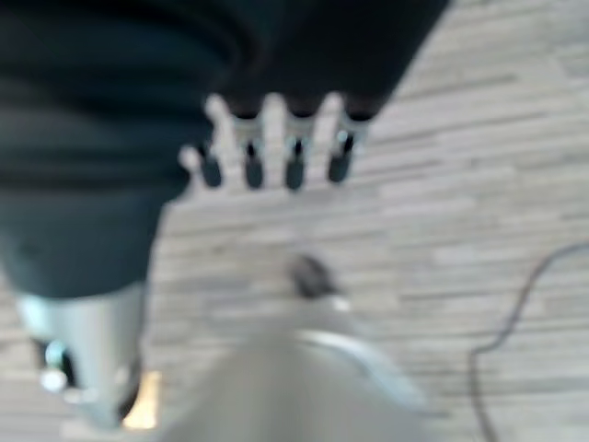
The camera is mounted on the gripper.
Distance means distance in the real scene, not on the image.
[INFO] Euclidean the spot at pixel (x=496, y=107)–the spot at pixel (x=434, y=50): 0.220 metres
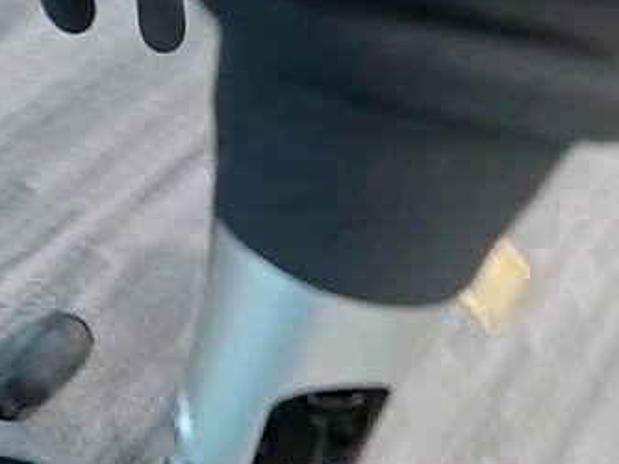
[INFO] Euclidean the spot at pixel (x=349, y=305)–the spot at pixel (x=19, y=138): 0.585 metres
